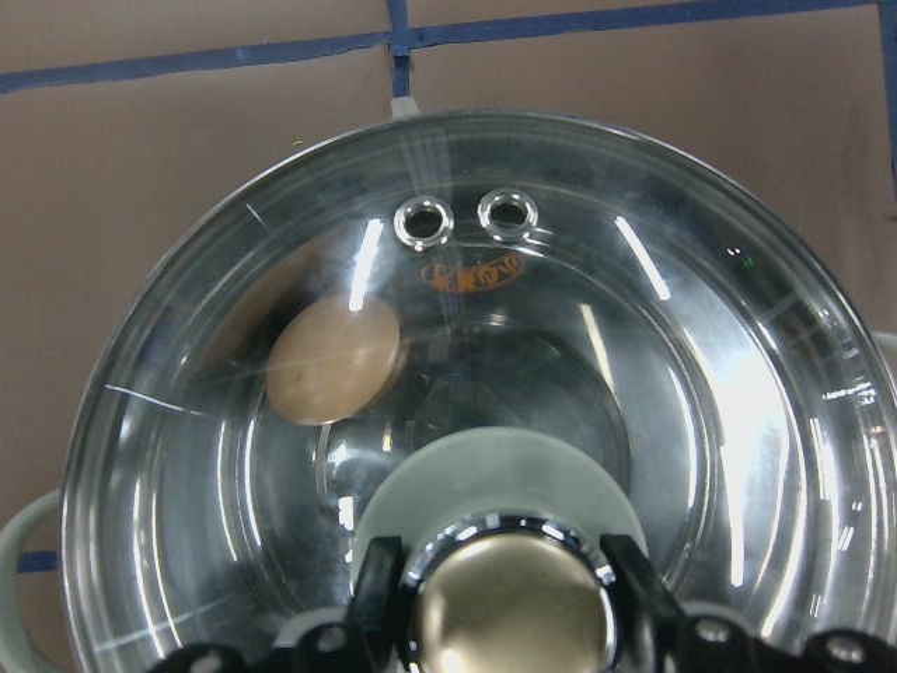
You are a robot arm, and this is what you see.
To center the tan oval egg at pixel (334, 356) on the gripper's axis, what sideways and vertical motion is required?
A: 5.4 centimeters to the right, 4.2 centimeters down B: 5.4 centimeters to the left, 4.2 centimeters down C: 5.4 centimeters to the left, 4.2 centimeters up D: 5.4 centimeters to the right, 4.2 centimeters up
C

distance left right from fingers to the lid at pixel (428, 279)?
2.0 centimeters to the left

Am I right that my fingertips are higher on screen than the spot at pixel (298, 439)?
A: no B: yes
A

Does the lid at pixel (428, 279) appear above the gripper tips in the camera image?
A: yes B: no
A

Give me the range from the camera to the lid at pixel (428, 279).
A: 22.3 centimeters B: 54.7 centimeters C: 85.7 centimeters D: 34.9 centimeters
A

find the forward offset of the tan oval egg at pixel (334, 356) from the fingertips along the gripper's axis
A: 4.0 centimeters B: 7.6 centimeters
B

